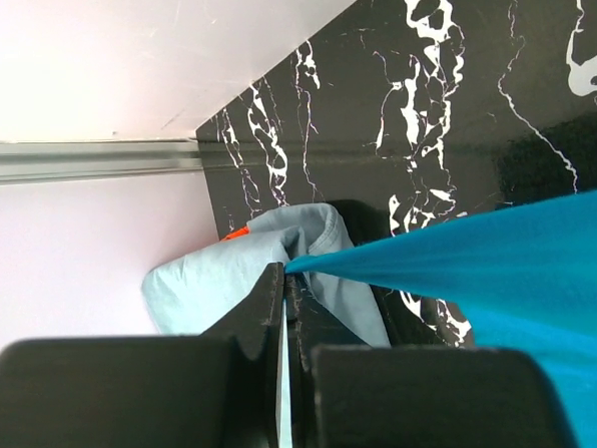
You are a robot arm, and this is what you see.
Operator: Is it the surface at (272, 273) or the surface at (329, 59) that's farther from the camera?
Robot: The surface at (329, 59) lies farther out.
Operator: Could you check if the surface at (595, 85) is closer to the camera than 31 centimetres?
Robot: yes
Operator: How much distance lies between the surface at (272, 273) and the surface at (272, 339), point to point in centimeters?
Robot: Roughly 5.5 centimetres.
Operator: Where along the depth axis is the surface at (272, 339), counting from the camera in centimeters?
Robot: Approximately 8.0 centimetres.
